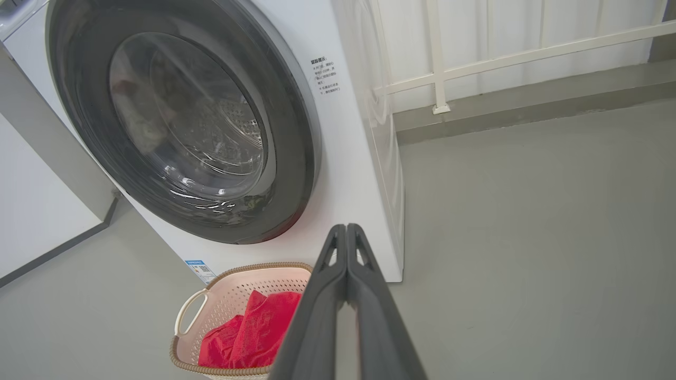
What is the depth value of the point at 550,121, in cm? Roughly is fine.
90 centimetres or so.

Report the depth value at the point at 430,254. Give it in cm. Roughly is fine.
Estimated at 59 centimetres.

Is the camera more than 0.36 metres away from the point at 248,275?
Yep.

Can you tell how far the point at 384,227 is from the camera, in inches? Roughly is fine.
18 inches.

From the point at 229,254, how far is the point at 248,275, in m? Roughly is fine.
Somewhere around 0.08 metres.

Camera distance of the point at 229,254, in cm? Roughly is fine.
59 centimetres, roughly.

